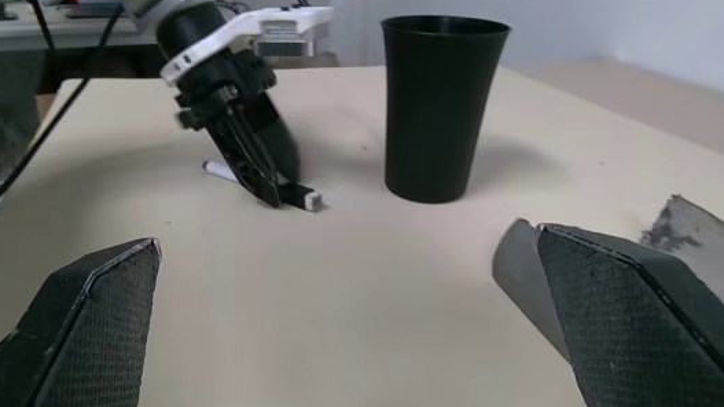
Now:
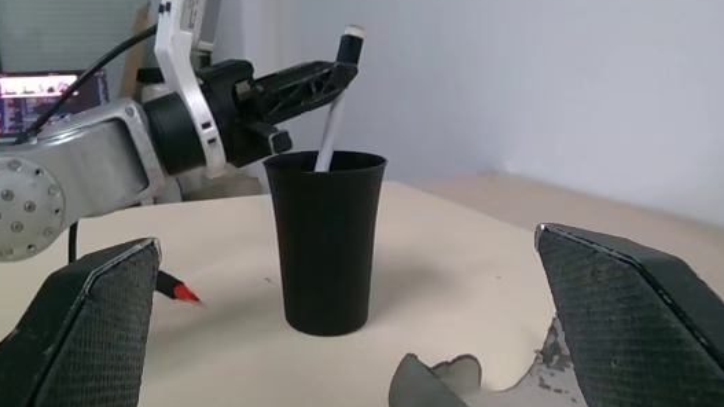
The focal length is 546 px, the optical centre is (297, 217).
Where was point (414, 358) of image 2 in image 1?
[525, 223]
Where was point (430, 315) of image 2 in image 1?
[529, 193]
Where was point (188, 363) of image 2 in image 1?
[291, 216]
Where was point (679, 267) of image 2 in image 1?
on the gripper
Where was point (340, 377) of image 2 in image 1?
[438, 240]
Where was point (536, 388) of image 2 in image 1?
hidden
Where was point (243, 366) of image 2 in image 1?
[344, 223]
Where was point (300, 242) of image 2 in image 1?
[409, 107]
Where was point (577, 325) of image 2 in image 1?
on the gripper
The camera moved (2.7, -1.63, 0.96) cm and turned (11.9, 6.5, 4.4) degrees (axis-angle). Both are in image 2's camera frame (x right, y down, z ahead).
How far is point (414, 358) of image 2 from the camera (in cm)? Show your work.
In image 1: (525, 223)
Lens distortion: small
Corrected for the turn = (525, 223) rotated by (-11.9, -6.5, -4.4) degrees = (463, 321)
Shift in x = 463 − 414 = 49 px
Pixels from centre = 463 − 297 = 166 px
Depth = (focal length × move right − pixels from centre × move ahead) / shift = (546 × 2.7 − 166 × 0.96) / 49 = (1474.2 − 159.36) / 49 = 1314.84 / 49 = 26.8 cm
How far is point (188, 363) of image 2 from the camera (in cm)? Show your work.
In image 1: (291, 216)
Lens distortion: small
Corrected for the turn = (291, 216) rotated by (-11.9, -6.5, -4.4) degrees = (232, 334)
Shift in x = 232 − 188 = 44 px
Pixels from centre = 232 − 297 = -65 px
Depth = (focal length × move right − pixels from centre × move ahead) / shift = (546 × 2.7 − (-65) × 0.96) / 44 = (1474.2 − (-62.4)) / 44 = 1536.6 / 44 = 34.9 cm
